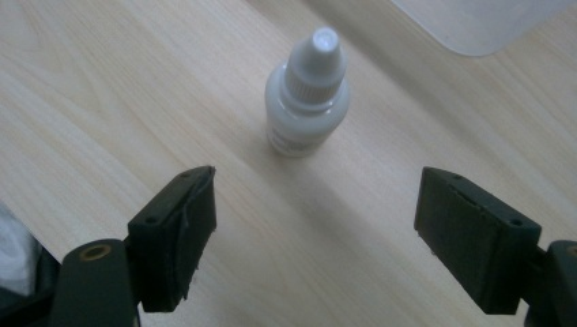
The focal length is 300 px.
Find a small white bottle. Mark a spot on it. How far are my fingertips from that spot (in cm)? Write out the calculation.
Where the fingertips would meet: pixel (311, 180), depth ≈ 11.2 cm
Small white bottle: pixel (306, 86), depth ≈ 8.2 cm
Ahead = object depth - fingertip depth = 8.2 - 11.2 = -3.0 cm
Right of the fingertips ≈ -0.4 cm
Down from the fingertips ≈ -2.8 cm
Distance = √(ahead² + right² + down²) = √((-3.0)² + (-0.4)² + (-2.8)²) = 4.1 cm
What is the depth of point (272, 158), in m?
0.150
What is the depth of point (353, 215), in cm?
14.8
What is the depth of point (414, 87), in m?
0.159
